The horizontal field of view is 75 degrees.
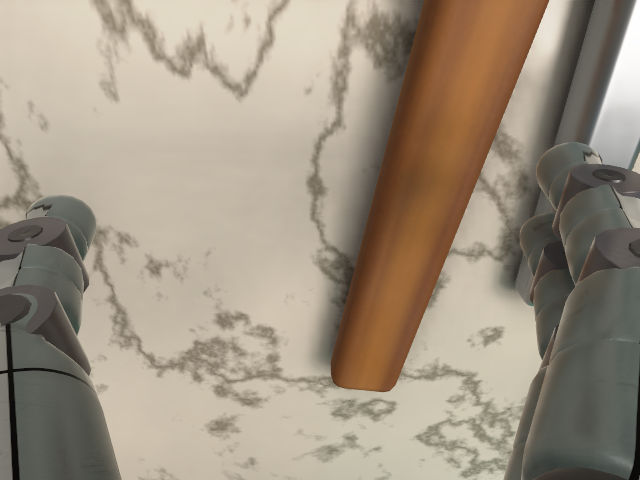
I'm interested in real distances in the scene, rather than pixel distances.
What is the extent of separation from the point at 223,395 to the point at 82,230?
0.20 meters

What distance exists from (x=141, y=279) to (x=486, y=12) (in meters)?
0.20

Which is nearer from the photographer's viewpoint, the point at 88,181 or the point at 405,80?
the point at 405,80

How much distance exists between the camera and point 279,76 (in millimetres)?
170

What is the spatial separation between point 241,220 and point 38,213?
9.8cm

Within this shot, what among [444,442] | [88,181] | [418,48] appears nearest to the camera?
[418,48]

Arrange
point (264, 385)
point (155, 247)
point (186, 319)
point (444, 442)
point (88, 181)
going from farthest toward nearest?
1. point (444, 442)
2. point (264, 385)
3. point (186, 319)
4. point (155, 247)
5. point (88, 181)

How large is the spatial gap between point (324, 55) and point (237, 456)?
0.29 meters

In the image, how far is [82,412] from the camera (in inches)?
2.50

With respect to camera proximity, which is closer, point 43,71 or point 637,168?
point 43,71

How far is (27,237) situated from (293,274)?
13.8cm

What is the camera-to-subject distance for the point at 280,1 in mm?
156

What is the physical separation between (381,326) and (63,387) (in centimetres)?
16.7

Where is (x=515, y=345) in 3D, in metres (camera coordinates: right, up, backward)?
(0.122, -0.066, -0.257)

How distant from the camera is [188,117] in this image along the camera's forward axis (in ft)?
0.59

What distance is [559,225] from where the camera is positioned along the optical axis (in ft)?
0.33

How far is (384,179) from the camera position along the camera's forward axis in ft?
0.58

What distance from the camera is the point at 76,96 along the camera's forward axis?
0.17 meters

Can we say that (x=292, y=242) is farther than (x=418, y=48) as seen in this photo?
Yes

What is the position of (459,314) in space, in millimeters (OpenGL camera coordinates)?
(82, -44, -243)

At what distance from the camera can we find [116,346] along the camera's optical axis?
25.3 centimetres

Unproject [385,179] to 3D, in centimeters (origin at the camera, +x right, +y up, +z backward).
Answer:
(2.8, 2.6, -17.5)

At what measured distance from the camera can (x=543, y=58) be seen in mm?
168
